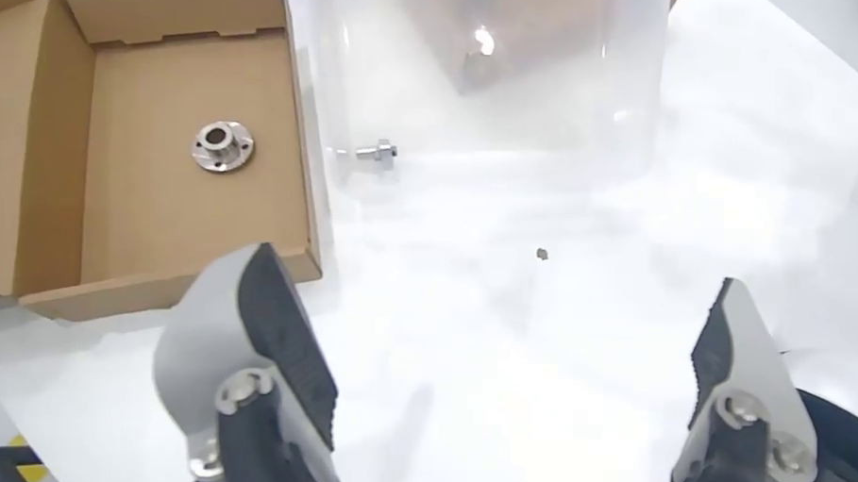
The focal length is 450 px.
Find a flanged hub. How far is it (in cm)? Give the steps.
Location: (223, 148)
Endpoints: (193, 147), (253, 147)
Size in pixels = 253 − 193 = 60 px
Physical size ≈ 5.6 cm
Depth = focal length × physical size / size in pixels = 450 × 5.6 / 60 = 42.0 cm
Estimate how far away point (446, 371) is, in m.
0.409
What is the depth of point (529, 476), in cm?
39.3
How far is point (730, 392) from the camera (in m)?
0.085
